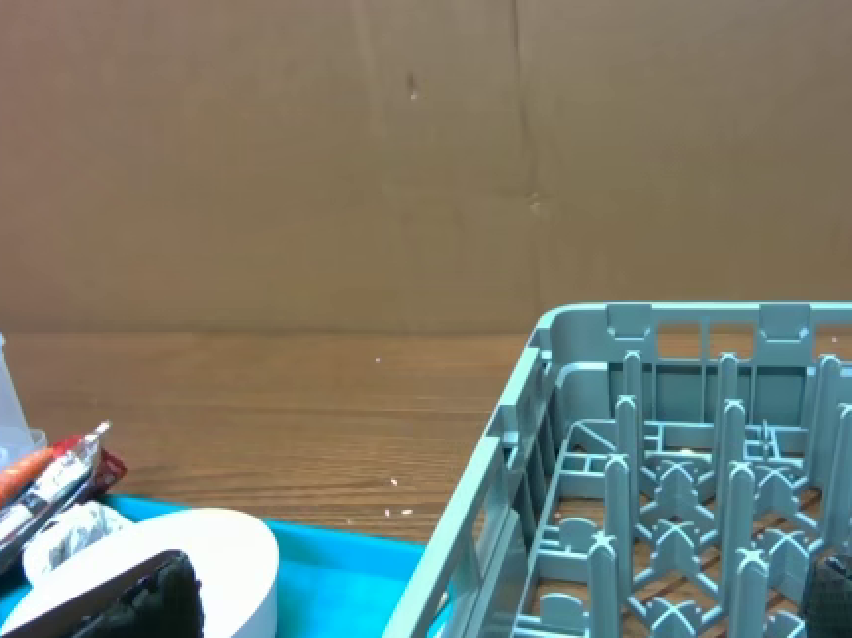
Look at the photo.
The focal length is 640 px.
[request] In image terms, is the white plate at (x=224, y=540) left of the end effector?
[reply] yes
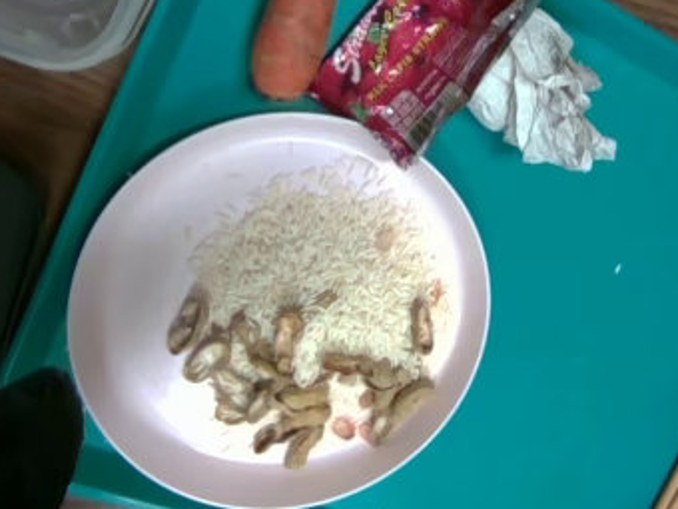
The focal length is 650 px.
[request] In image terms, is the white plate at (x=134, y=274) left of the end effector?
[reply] yes
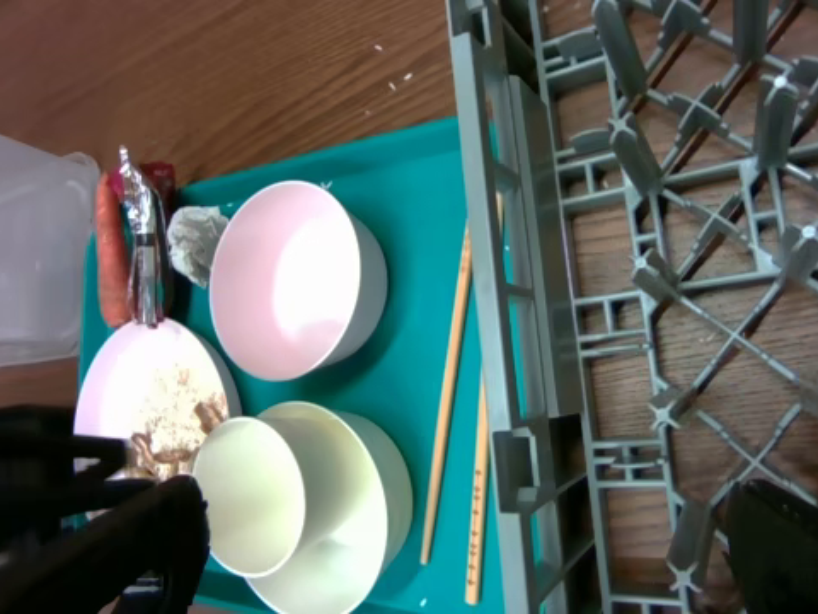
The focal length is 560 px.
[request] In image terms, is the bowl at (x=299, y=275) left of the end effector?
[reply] yes
